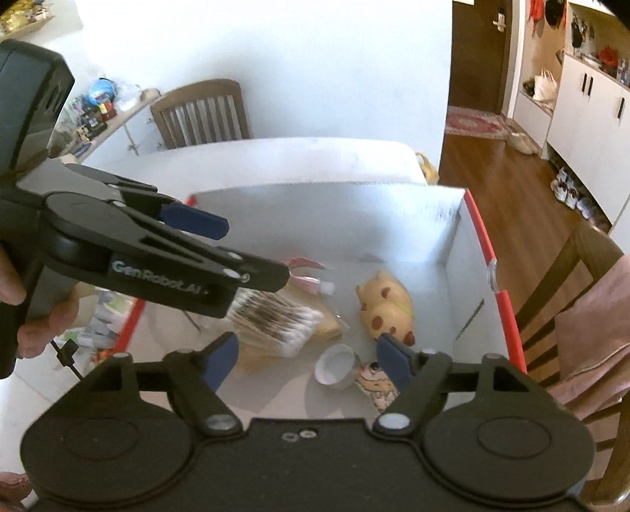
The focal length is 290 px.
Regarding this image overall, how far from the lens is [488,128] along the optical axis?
1.891 m

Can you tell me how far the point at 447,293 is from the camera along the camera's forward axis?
0.278m

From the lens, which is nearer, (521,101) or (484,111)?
(521,101)

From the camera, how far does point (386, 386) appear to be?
202mm

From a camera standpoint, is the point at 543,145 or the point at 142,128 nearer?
the point at 142,128

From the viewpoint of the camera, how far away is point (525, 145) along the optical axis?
164.1 cm

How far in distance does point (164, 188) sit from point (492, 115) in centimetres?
274.5

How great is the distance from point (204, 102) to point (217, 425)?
122.6 centimetres

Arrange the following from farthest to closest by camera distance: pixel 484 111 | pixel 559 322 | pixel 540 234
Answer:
pixel 484 111, pixel 540 234, pixel 559 322

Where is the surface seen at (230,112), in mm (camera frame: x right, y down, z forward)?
(-335, -606, 1005)

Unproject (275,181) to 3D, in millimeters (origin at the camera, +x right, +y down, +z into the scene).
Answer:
(-62, -130, 438)

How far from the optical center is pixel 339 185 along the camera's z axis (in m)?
0.249

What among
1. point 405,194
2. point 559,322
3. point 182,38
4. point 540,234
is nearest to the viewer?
point 405,194

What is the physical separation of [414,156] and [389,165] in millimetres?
57

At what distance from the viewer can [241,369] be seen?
0.241 metres

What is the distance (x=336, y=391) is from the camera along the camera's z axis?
23.1 cm

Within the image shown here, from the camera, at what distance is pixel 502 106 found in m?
1.950

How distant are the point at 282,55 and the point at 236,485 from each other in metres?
1.165

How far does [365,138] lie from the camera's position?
1119 mm

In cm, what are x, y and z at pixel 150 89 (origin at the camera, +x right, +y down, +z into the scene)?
(-71.8, -76.5, 94.7)

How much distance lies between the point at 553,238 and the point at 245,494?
170.6 cm

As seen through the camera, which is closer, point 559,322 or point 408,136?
point 559,322

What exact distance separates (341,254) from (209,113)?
40.85 inches
